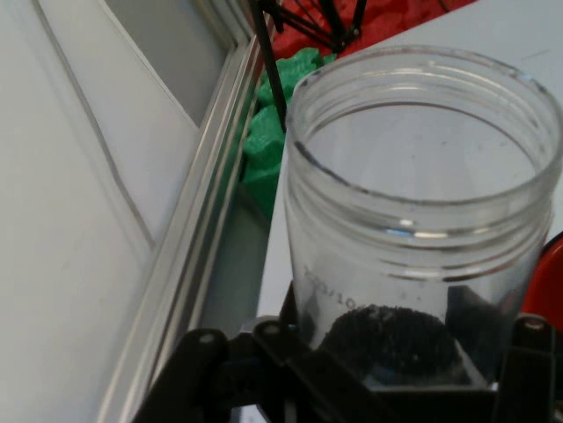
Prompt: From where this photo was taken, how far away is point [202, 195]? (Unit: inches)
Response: Roughly 28.1 inches.

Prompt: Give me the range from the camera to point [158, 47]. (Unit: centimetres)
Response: 84.8 centimetres from the camera.

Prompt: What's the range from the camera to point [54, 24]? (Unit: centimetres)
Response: 65.8 centimetres, roughly.

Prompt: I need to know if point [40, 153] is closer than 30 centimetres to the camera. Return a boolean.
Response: false

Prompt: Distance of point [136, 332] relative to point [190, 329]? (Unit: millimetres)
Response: Somewhere around 59 millimetres.

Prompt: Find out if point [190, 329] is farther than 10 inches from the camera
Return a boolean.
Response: true

